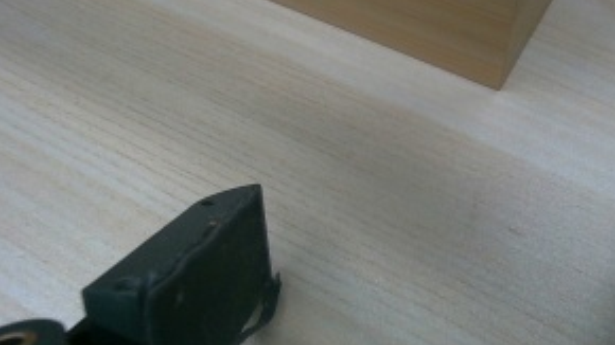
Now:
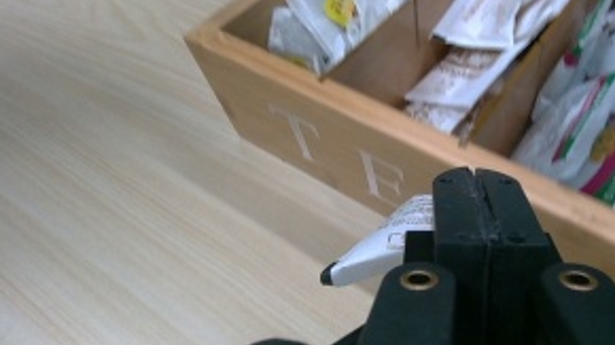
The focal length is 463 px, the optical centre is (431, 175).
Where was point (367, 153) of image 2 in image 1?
out of view
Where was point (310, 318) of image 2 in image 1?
[3, 93]
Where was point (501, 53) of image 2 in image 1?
out of view
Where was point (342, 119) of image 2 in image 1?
out of view
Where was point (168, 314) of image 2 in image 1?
out of view
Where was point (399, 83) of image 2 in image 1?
out of view
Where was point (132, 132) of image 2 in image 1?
out of view
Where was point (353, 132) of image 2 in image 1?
out of view
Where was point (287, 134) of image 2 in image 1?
out of view
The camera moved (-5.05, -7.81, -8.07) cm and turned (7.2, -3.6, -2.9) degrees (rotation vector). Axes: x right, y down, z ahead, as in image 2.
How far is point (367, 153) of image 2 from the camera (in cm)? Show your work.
Match in image 1: out of view, so can't triangulate
Depth ≈ 20.0 cm
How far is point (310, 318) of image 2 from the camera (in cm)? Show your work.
Match in image 1: (3, 93)
Lens distortion: small
With the camera's turn undone = (3, 93) rotated by (-7.2, 3.6, 2.9) degrees = (63, 135)
Disparity in x = 63 - 310 = -247 px
Pixels from centre = 63 - 431 = -368 px
Depth = (focal length · move right - pixels from centre · move ahead) / disparity = (463 · (-5.05) - (-368) · (-8.07)) / (-247) = (-2338.15 - 2969.76) / (-247) = -5307.91 / (-247) = 21.5 cm
